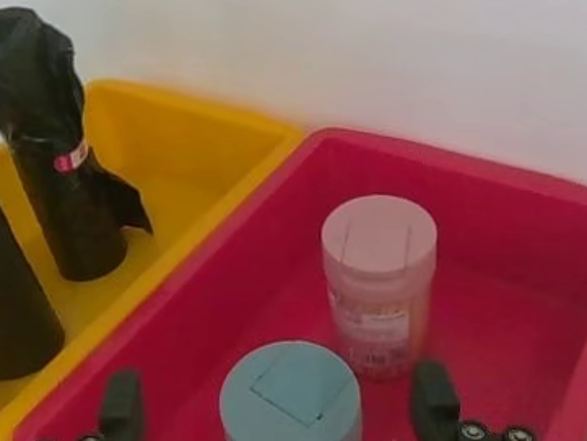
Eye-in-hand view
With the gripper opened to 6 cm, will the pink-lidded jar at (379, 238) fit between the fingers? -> yep
